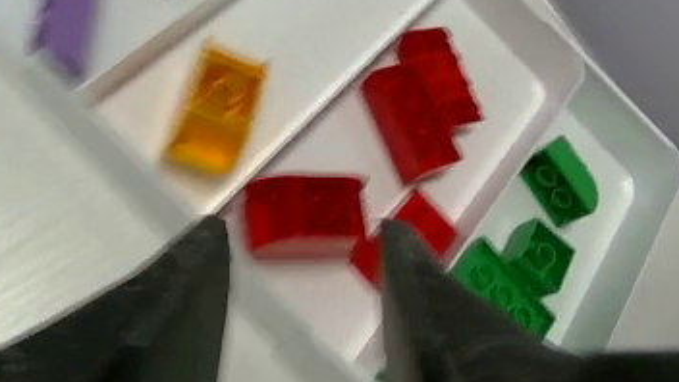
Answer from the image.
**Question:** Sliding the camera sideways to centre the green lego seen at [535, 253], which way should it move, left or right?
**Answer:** right

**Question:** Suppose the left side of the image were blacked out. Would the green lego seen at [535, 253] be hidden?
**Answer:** no

